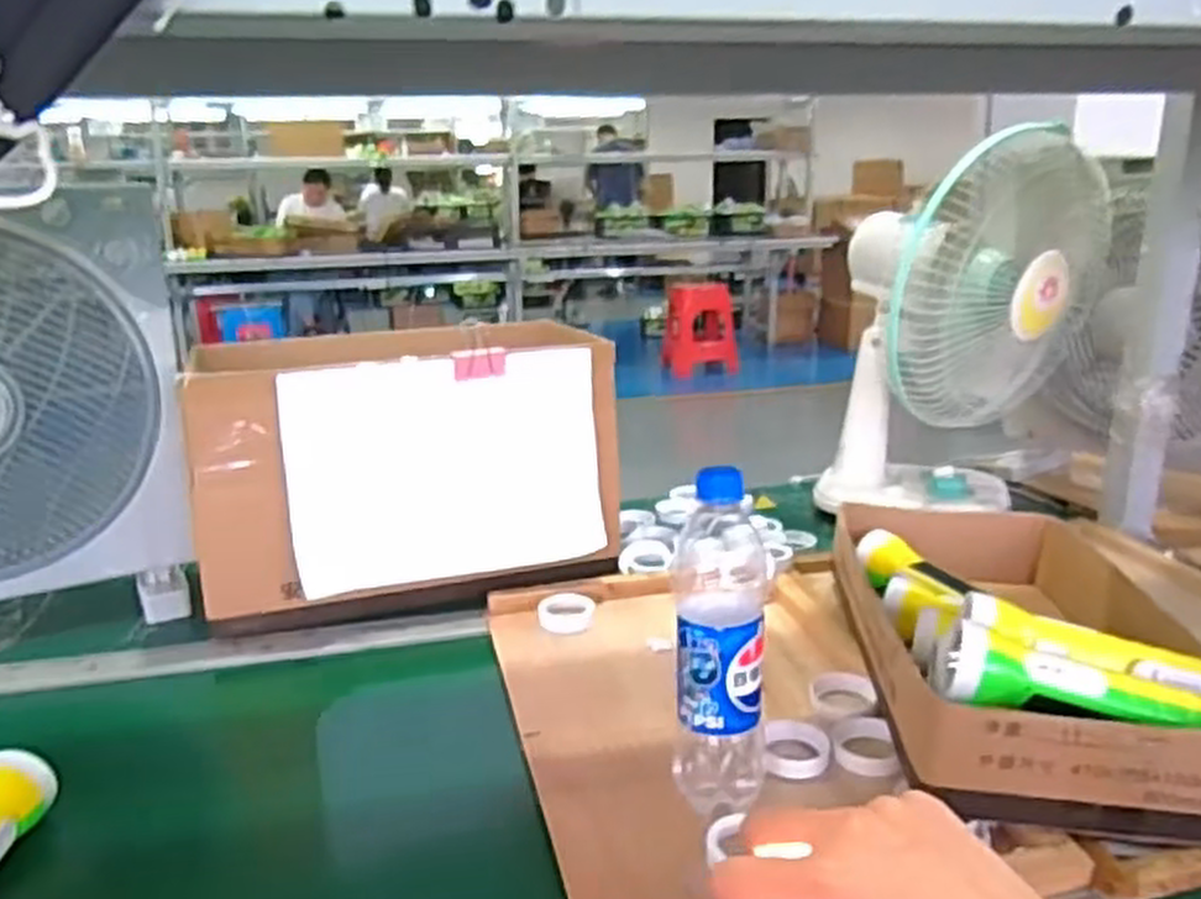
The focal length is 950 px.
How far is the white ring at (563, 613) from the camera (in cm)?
91.9
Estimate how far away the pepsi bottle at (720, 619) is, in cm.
62.9
